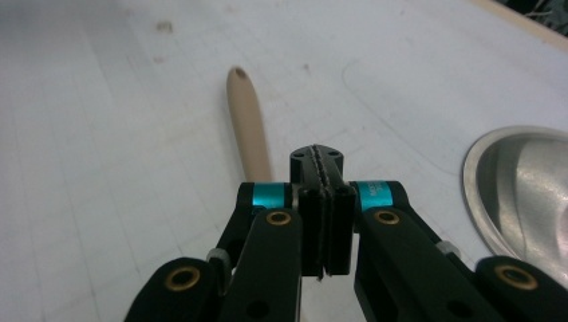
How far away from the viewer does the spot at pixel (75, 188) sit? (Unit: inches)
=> 7.6
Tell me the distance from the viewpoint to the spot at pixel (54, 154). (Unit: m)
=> 0.207
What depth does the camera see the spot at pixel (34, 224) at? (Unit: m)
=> 0.178
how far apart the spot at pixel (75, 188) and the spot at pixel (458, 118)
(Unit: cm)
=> 28.6
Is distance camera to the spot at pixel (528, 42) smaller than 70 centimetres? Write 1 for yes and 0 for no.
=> 1
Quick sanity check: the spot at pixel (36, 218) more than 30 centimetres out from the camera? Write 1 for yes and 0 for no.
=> 0
